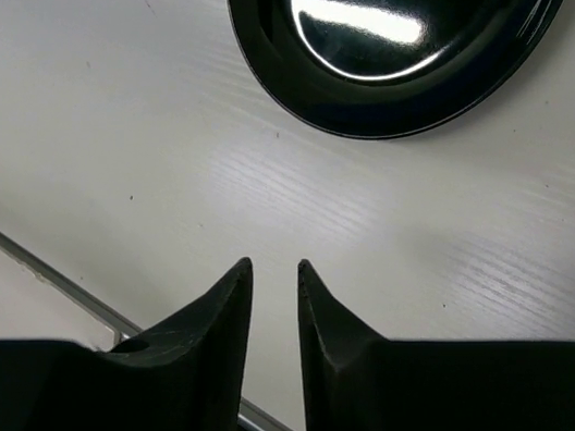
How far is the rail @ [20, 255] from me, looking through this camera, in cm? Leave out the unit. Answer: 41.1
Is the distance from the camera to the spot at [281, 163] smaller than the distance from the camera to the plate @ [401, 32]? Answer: no
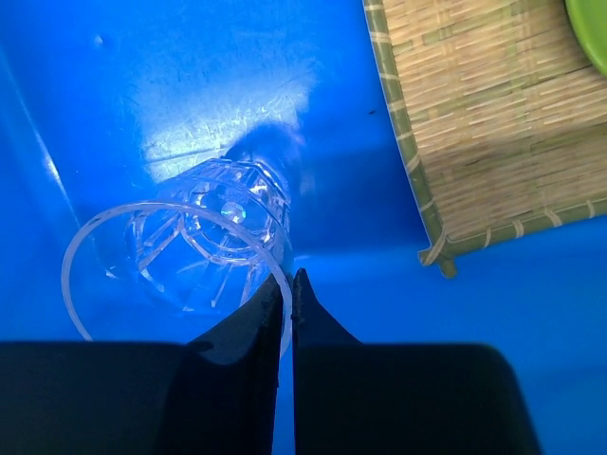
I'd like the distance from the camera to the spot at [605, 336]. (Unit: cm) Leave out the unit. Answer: 16.6
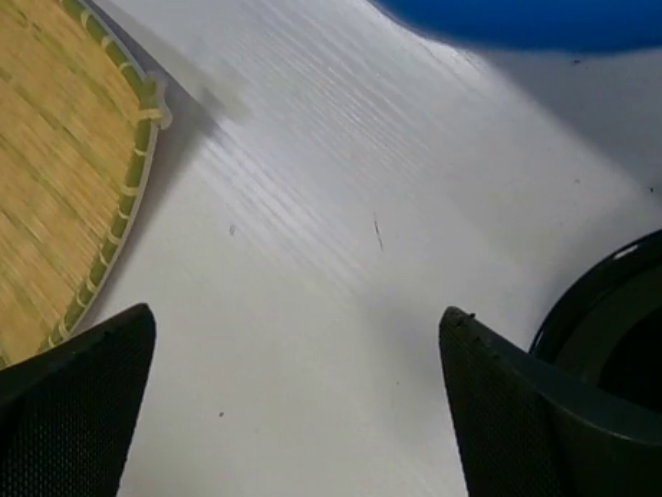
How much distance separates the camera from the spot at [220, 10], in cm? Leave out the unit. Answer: 24.4
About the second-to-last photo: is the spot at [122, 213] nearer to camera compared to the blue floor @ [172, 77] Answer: no
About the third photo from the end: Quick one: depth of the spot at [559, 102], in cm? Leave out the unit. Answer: 17.3
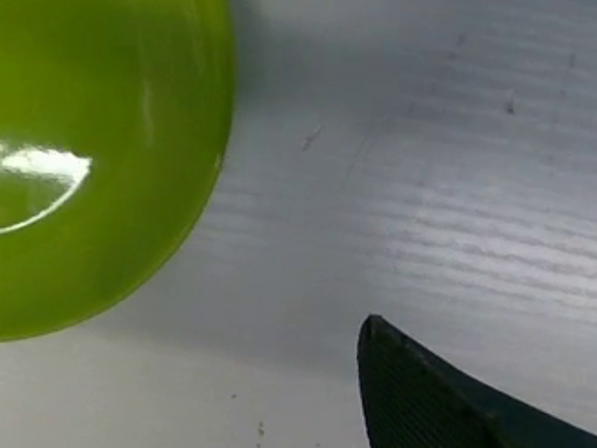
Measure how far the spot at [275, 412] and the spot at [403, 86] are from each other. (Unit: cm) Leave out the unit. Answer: 11.0
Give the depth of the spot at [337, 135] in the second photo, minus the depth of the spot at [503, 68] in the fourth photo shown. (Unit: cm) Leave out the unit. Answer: 2.7
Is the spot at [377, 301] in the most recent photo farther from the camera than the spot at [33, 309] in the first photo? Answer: no
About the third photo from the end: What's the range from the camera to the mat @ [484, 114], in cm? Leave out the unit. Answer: 18.9
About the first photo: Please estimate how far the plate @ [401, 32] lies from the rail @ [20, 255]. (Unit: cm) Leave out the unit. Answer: 40.0
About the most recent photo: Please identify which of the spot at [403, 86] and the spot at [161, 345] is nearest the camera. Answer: spot at [403, 86]
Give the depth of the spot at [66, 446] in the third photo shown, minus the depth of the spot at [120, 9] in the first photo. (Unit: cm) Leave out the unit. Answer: -17.5
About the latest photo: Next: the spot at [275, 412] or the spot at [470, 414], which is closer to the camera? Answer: spot at [470, 414]
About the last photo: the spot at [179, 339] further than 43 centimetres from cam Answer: no
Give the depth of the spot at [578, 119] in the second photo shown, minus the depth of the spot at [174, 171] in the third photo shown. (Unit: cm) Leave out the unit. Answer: -8.5
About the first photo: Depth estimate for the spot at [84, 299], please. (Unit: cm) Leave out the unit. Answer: 37.9
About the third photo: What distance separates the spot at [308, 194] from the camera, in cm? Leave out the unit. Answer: 24.5
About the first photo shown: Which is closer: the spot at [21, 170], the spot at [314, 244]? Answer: spot at [314, 244]
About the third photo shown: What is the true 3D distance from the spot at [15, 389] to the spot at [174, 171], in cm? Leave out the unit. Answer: 19.4
